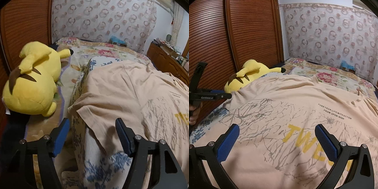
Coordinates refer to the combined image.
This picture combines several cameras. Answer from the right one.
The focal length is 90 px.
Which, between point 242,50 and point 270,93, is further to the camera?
point 242,50

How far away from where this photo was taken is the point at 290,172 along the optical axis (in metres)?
0.12

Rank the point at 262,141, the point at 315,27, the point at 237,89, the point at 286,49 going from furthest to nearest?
the point at 286,49, the point at 315,27, the point at 237,89, the point at 262,141

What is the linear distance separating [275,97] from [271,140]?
0.14 metres

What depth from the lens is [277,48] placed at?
121.6 cm

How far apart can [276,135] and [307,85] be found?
8.76 inches

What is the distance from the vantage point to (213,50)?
552 millimetres

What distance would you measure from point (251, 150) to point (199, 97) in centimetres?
20.6

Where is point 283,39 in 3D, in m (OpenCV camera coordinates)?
(0.014, -1.346, 1.901)

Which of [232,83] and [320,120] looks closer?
[320,120]

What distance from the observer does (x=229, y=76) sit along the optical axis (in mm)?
799

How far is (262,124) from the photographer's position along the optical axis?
209 mm

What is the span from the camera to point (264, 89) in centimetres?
32.9

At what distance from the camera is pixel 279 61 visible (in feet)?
4.47

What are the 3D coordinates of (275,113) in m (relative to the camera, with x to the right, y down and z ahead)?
(-0.021, 0.051, 0.236)

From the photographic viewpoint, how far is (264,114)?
0.769ft

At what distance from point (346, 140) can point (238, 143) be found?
25.0 centimetres
